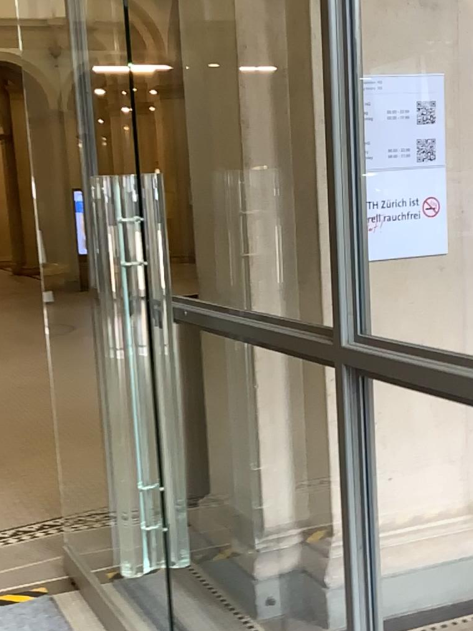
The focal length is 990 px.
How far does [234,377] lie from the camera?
3490 millimetres

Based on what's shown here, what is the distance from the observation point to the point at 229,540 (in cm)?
369

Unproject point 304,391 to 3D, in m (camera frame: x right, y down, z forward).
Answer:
(0.24, 0.27, 3.47)

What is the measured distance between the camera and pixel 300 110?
330 cm

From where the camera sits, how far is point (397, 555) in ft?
11.4

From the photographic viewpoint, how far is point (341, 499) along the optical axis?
188 centimetres

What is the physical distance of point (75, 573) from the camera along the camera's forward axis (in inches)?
156

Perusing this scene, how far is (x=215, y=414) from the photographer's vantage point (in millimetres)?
3769

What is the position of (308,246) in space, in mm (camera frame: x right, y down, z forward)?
(241, -228, 3304)

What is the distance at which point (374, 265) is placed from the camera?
334 cm

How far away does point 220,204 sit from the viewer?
3.60 metres

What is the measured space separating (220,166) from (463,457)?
1.37m

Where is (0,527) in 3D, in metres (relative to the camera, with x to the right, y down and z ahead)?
(-1.09, 0.97, 4.55)
